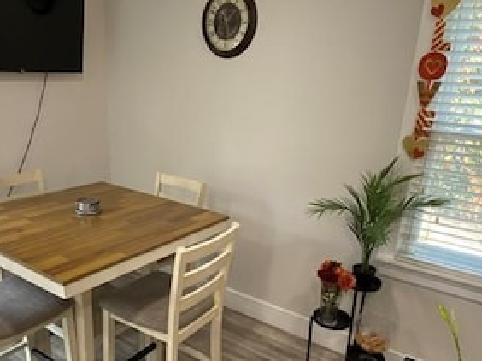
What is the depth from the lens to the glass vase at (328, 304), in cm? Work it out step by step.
Edges: (332, 283), (327, 326)
Physical span parallel to the image plane: about 22.6 cm
Apparent span = sqrt((332 - 327)^2 + (326 - 283)^2) = 43 px
Focal length: about 450 px
Depth = focal length * physical span / apparent span = 450 * 22.6 / 43 = 236.5 cm
